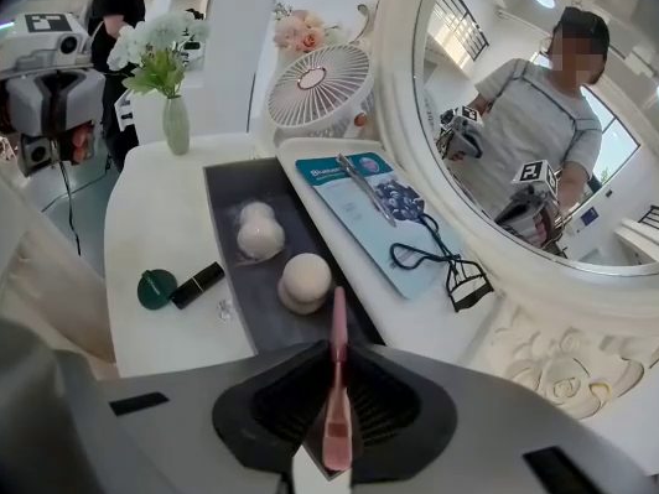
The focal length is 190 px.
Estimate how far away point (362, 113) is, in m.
0.176
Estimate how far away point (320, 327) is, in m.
0.146
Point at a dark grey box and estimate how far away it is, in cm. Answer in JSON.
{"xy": [226, 186], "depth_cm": 15.9}
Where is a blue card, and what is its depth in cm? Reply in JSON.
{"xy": [361, 199], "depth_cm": 15.4}
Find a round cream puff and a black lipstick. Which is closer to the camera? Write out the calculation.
Round cream puff: at (306, 280), depth ≈ 12.1 cm
Black lipstick: at (200, 285), depth ≈ 19.7 cm
Comparison: 12.1 < 19.7
Closer to the camera: round cream puff
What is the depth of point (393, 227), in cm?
14.8
